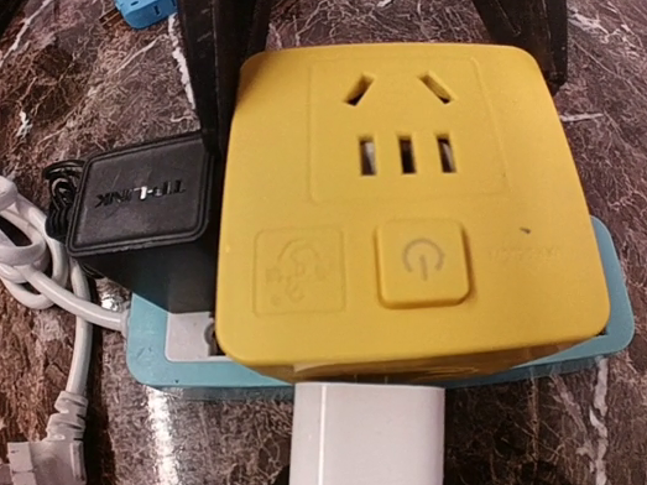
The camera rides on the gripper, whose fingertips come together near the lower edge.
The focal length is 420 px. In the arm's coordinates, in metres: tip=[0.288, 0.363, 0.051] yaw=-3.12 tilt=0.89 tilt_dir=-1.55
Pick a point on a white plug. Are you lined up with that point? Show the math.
White plug: at (365, 464)
Spot straight below the gripper: (363, 482)
Error right in the picture ~ 0.000 m
Error up in the picture ~ 0.006 m
Picture right, in the arm's axes = (cos(yaw), sin(yaw)) = (cos(-3.12), sin(-3.12)) = (-1.000, -0.022)
Picture up, in the arm's axes = (-sin(yaw), cos(yaw)) = (0.022, -1.000)
Move = error right * picture right + error up * picture up = 0.000 * (-1.000, -0.022) + 0.006 * (0.022, -1.000) = (0.000, -0.006) m
New position = tip + move = (0.288, 0.363) + (0.000, -0.006) = (0.288, 0.357) m
Distance to move = sqrt(0.000**2 + (-0.006)**2) = 0.006 m
Lined up (within 0.02 m)? 0.006 < 0.02, so yes
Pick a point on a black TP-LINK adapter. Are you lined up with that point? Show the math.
Black TP-LINK adapter: at (144, 198)
Spot straight below the gripper: (363, 482)
Error right in the picture ~ -0.044 m
Error up in the picture ~ 0.053 m
Picture right, in the arm's axes = (cos(yaw), sin(yaw)) = (cos(-3.12), sin(-3.12)) = (-1.000, -0.022)
Picture up, in the arm's axes = (-sin(yaw), cos(yaw)) = (0.022, -1.000)
Move = error right * picture right + error up * picture up = -0.044 * (-1.000, -0.022) + 0.053 * (0.022, -1.000) = (0.045, -0.052) m
New position = tip + move = (0.288, 0.363) + (0.045, -0.052) = (0.333, 0.311) m
Distance to move = sqrt(0.045**2 + (-0.052)**2) = 0.069 m
Lined up (within 0.02 m)? 0.069 >= 0.02, so no
